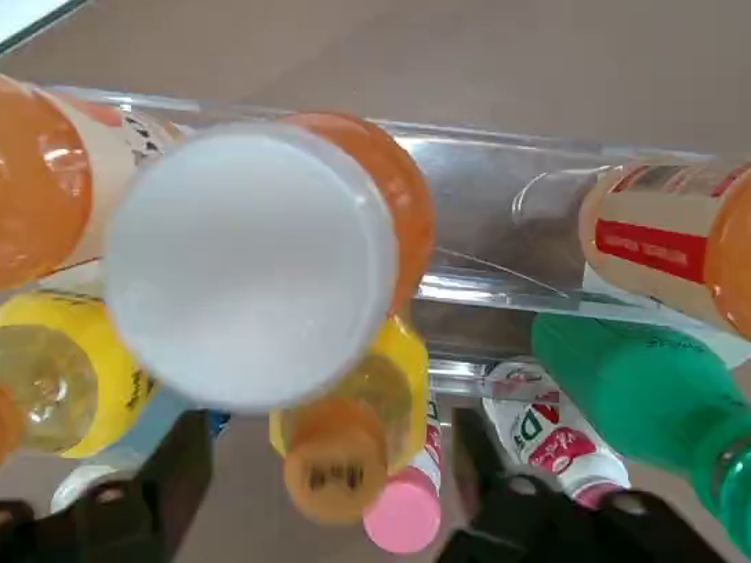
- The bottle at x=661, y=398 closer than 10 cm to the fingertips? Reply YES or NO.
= NO
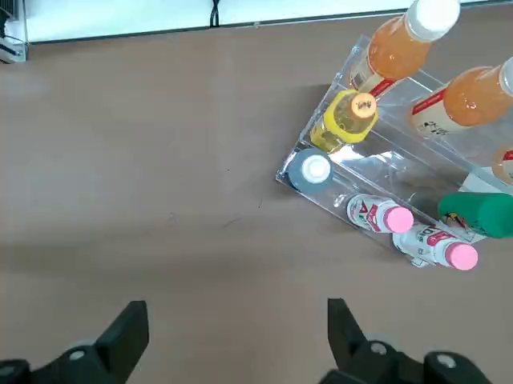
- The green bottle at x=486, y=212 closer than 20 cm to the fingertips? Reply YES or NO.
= NO
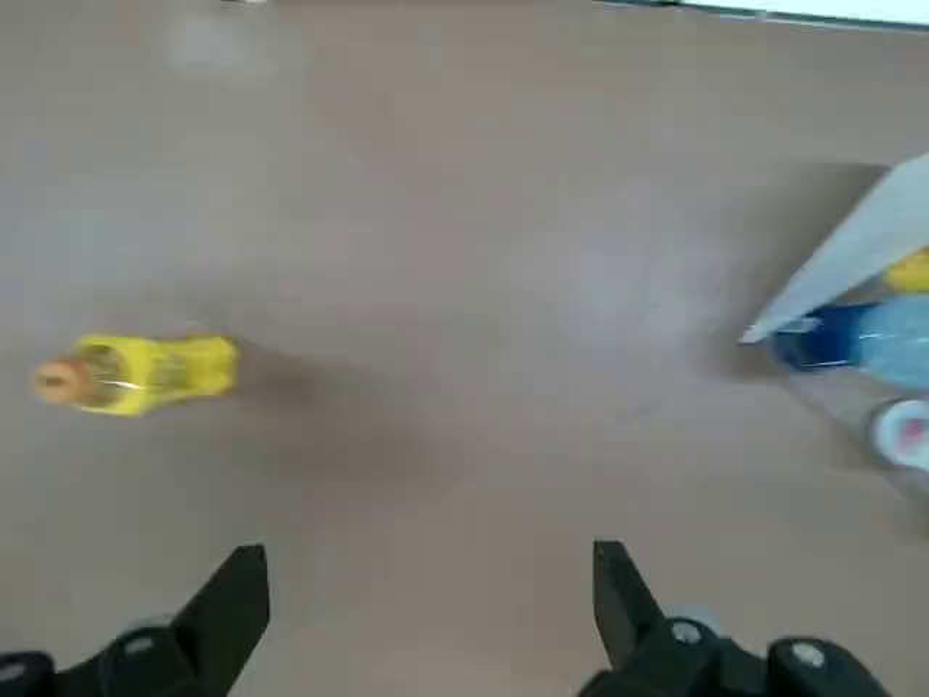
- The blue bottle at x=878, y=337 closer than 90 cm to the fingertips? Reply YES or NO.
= YES
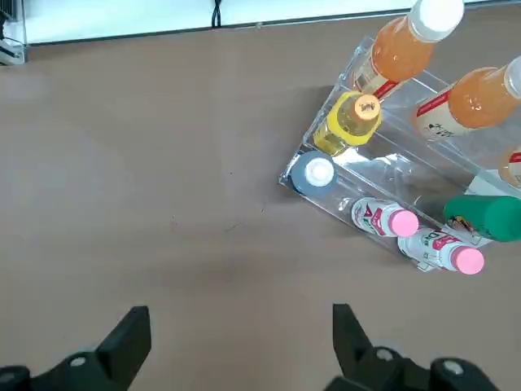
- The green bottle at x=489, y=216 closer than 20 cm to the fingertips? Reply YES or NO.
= NO
